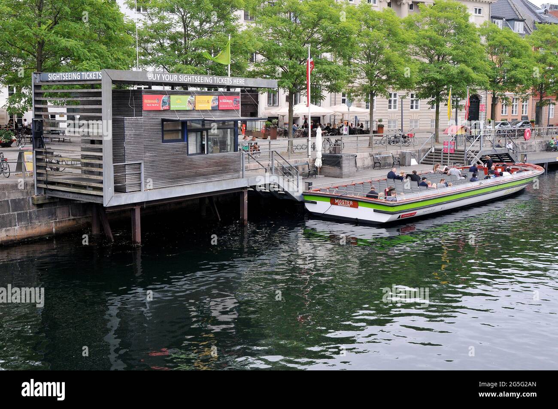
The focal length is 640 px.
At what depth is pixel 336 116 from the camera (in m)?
63.5

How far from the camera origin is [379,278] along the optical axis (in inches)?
796

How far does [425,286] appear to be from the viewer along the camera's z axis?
1944 centimetres

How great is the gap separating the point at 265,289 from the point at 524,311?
729 cm

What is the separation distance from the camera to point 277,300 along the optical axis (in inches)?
711

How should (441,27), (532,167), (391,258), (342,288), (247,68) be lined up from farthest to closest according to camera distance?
(441,27) → (532,167) → (247,68) → (391,258) → (342,288)

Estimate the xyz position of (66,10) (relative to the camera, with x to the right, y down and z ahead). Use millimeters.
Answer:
(-8569, -7850, 25875)

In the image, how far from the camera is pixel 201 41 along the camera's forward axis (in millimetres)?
31484

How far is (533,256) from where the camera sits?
2294cm

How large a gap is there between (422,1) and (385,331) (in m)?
61.7

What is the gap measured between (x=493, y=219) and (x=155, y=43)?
19.0 m

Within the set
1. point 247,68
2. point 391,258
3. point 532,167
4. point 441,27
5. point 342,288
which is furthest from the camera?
point 441,27

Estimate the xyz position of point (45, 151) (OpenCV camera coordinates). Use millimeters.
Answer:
(-8798, -1991, 24172)

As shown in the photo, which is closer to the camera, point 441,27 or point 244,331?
point 244,331

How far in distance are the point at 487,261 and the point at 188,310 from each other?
11003mm

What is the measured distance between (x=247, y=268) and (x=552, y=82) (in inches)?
2000

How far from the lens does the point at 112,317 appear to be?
16.6 meters

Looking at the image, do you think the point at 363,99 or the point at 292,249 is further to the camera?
the point at 363,99

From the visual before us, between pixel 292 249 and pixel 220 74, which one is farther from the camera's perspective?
pixel 220 74

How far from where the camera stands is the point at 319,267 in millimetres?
21500

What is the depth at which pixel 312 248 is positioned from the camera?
24.3 metres

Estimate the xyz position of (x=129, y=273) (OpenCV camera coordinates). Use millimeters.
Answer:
(-4806, 2220, 20594)

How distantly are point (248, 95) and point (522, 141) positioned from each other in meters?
32.2
